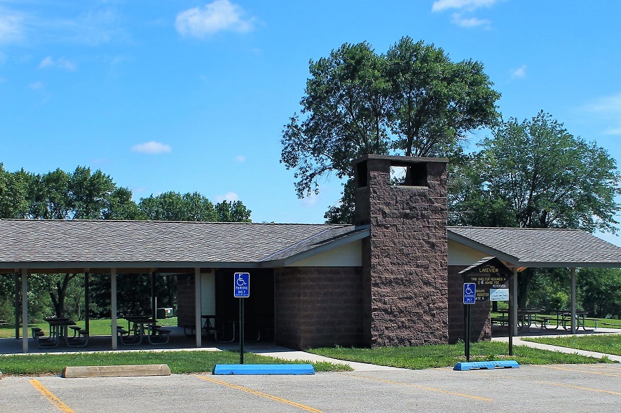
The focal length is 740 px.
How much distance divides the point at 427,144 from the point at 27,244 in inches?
1085

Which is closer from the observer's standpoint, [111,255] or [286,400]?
[286,400]

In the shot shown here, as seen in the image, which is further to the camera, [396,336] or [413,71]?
[413,71]

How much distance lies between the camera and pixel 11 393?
11368 mm

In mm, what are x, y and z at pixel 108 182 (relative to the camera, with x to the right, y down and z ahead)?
(-14081, -1659, 51383)

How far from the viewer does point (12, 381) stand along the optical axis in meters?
13.2

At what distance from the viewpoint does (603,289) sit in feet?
155

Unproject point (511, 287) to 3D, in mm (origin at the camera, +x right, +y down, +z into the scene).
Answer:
(6766, 2716, 24780)

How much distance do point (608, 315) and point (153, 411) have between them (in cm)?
5168

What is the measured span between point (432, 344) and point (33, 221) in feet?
41.3

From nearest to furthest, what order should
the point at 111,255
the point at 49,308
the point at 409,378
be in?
1. the point at 409,378
2. the point at 111,255
3. the point at 49,308

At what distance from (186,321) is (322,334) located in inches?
423

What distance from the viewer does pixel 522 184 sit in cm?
4462

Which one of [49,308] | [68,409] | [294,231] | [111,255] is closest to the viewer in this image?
[68,409]

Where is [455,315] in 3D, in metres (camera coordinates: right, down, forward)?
(4.24, 3.18, 21.52)

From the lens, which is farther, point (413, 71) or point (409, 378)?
point (413, 71)

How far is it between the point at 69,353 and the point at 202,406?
992 centimetres

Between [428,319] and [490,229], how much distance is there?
9549mm

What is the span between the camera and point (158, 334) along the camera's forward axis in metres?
24.3

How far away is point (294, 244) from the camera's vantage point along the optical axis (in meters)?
22.9

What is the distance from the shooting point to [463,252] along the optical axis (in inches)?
857

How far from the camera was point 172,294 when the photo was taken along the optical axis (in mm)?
57672

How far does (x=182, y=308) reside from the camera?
30.3m
